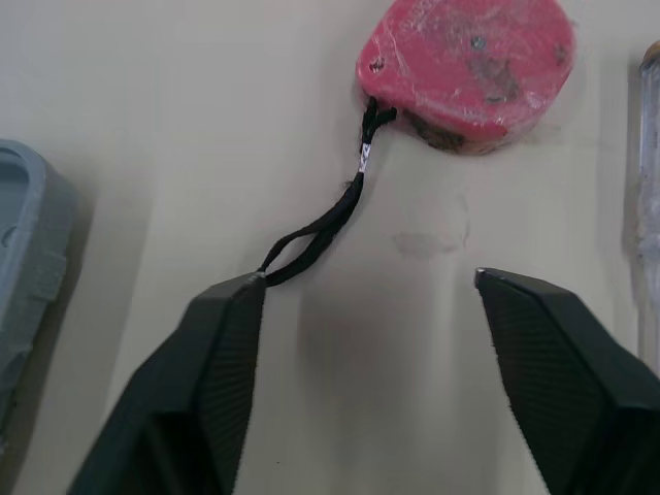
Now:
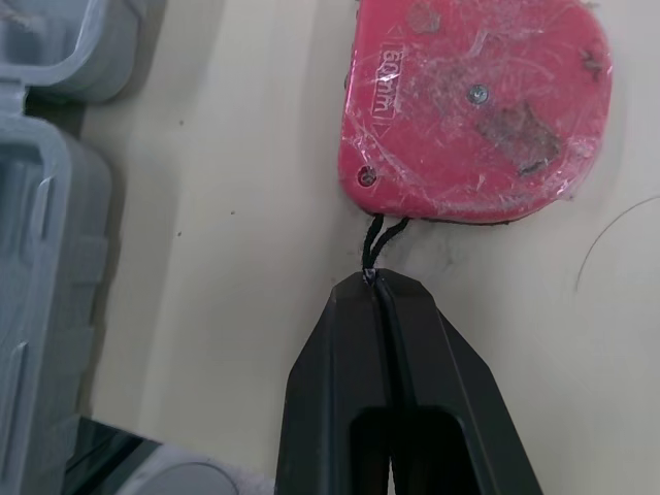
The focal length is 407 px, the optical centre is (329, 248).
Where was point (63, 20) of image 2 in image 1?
out of view
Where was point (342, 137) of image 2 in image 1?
moved
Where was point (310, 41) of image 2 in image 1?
out of view
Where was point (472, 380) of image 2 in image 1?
on the gripper
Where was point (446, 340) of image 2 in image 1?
on the gripper
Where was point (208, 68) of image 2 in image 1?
out of view
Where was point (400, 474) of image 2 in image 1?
on the gripper
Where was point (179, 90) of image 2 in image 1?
out of view
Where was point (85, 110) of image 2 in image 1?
out of view
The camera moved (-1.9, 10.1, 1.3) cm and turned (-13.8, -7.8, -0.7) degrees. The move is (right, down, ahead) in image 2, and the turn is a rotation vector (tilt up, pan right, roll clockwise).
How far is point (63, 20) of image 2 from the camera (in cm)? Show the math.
In image 1: out of view, so can't triangulate
Depth ~ 11.2 cm
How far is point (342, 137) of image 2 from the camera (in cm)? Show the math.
In image 1: it moved, so can't triangulate
Depth ~ 9.1 cm
